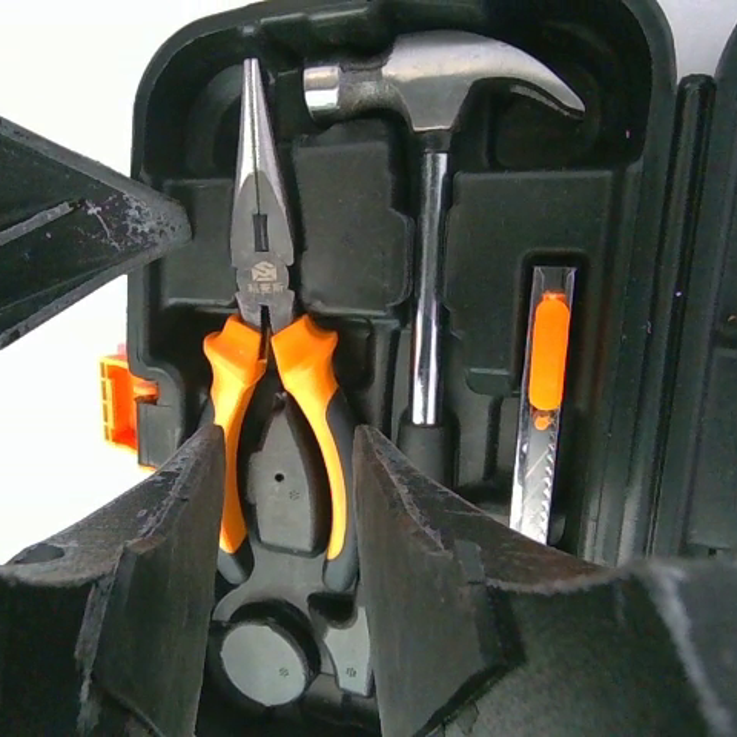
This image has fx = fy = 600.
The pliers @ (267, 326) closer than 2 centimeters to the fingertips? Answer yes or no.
No.

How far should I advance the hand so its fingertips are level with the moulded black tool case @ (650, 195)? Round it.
About 4 centimeters.

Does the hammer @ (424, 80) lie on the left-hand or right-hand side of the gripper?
Right.

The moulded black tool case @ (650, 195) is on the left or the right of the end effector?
Right.

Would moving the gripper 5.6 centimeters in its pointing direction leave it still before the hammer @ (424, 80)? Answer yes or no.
Yes.

